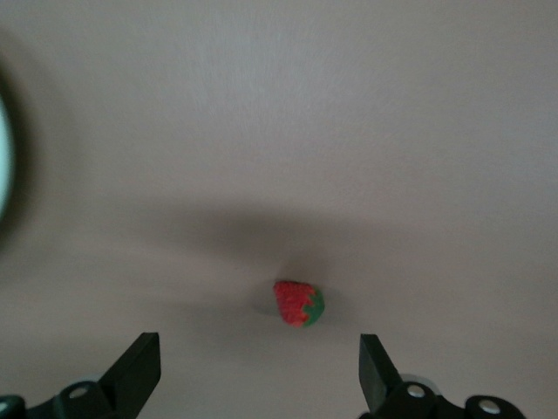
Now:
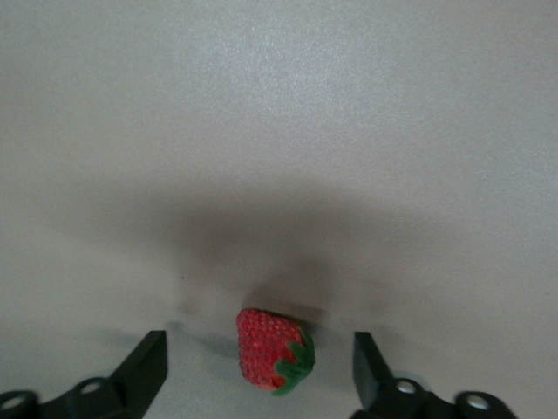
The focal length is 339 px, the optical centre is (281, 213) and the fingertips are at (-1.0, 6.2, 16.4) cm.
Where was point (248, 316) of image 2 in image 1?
[281, 285]
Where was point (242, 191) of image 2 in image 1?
[266, 208]
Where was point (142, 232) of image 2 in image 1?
[202, 238]
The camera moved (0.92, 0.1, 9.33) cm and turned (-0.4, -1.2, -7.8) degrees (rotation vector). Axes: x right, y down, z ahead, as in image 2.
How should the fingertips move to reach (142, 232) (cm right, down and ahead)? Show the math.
Same point in image 1: (202, 238)
Lens distortion: small
With the camera's turn undone = (202, 238) rotated by (0.4, 1.2, 7.8) degrees = (207, 225)
Disparity in x = 207 - 142 = 65 px
Pixels from centre = 207 - 281 = -74 px
Depth = (focal length · move right - pixels from centre · move ahead) / disparity = (339 · 0.92 - (-74) · 9.33) / 65 = (311.88 - (-690.42)) / 65 = 1002.3 / 65 = 15.4 cm
Right of the camera = (x - centre x) · depth / focal length = (142 - 281) · 15.4 / 339 = -6.3 cm
Down from the camera = (y - centre y) · depth / focal length = (232 - 213) · 15.4 / 339 = 0.9 cm
Offset = (right, down, depth) - fingertips = (-6.3, 0.9, 15.4) - (-1.0, 6.2, 16.4) = (-5.3, -5.3, -1.0) cm
Would the fingertips close on that exact spot? no
